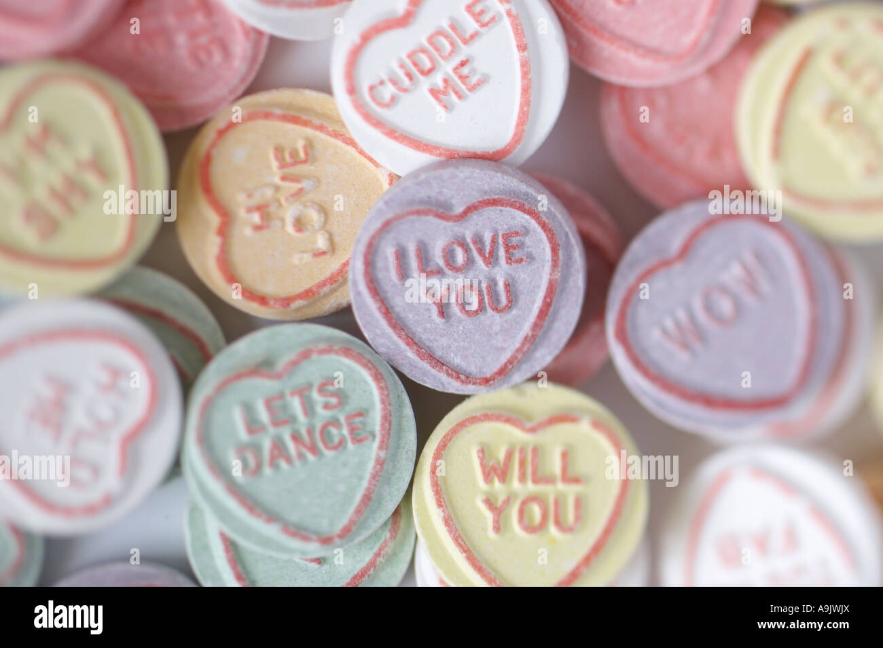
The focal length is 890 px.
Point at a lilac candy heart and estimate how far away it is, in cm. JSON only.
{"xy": [468, 277], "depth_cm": 7.2}
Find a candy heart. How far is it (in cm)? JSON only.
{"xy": [252, 214], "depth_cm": 7.2}
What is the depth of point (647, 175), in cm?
7.5
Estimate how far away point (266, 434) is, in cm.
7.0
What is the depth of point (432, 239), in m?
0.07
